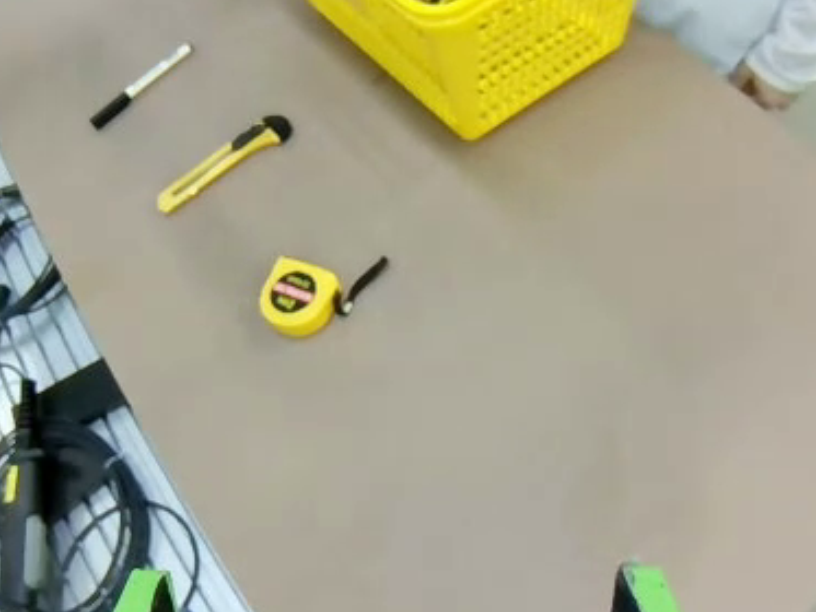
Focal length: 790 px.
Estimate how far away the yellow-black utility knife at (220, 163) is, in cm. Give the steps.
Physical size ≈ 14.3 cm
Opposite edges: (157, 203), (287, 122)
Size in pixels = sqrt((287 - 157)^2 + (203 - 122)^2) = 153 px
Depth = focal length * physical size / size in pixels = 790 * 14.3 / 153 = 73.8 cm
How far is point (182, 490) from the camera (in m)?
0.595
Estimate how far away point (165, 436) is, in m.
0.618
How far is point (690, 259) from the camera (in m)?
0.595
